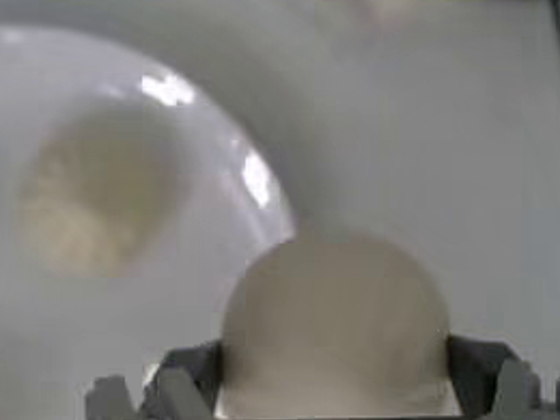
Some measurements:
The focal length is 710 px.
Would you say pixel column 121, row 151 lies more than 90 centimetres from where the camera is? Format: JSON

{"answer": false}

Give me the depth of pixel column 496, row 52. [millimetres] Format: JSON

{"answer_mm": 488}

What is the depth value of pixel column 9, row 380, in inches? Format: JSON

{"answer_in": 16.3}

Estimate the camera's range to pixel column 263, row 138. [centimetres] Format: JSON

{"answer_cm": 44.9}

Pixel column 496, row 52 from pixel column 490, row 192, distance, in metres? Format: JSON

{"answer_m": 0.098}

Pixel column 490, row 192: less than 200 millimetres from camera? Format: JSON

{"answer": false}

